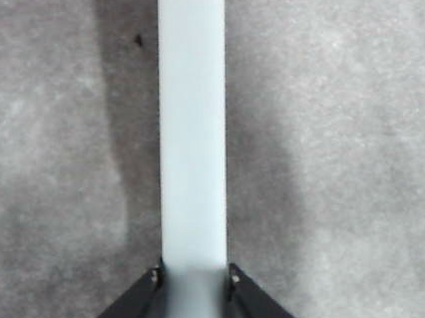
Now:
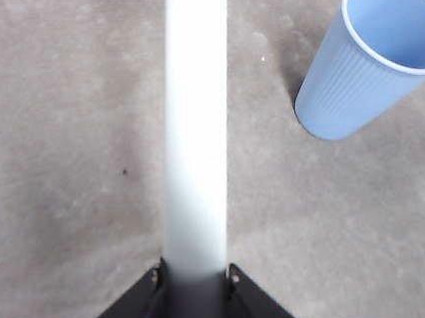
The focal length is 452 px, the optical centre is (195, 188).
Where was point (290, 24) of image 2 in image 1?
out of view
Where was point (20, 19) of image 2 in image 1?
out of view
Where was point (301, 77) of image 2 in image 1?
out of view
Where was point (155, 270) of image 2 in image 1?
on the gripper
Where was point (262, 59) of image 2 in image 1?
out of view
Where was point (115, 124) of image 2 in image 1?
out of view
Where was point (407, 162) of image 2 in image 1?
out of view
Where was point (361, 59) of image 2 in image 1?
out of view
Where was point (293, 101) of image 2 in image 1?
out of view
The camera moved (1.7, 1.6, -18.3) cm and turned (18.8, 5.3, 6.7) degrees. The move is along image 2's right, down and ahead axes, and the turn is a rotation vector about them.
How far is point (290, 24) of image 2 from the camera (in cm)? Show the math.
In image 1: out of view, so can't triangulate
Depth by eye ≈ 42.7 cm
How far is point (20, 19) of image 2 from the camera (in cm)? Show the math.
In image 1: out of view, so can't triangulate
Depth by eye ≈ 36.7 cm
